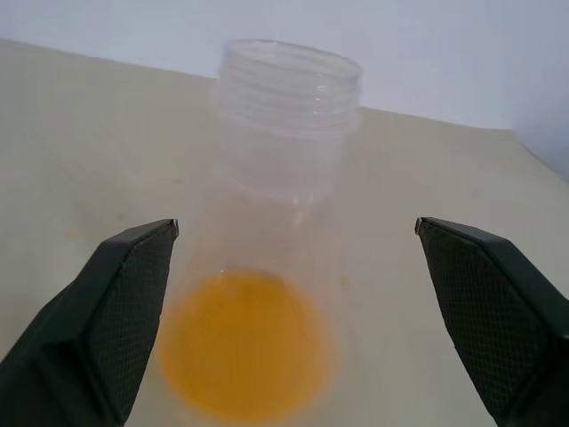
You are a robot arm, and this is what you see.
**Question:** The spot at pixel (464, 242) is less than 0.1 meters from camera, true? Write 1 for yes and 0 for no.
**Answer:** 1

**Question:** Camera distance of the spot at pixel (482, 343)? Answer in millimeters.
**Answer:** 70 millimeters

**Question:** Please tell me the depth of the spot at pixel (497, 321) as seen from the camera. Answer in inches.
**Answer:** 2.6 inches

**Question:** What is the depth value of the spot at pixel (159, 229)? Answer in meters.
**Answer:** 0.088 meters

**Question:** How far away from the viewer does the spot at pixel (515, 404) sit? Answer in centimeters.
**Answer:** 6.2 centimeters

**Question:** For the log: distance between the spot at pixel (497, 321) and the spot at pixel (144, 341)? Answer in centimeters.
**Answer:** 7.3 centimeters

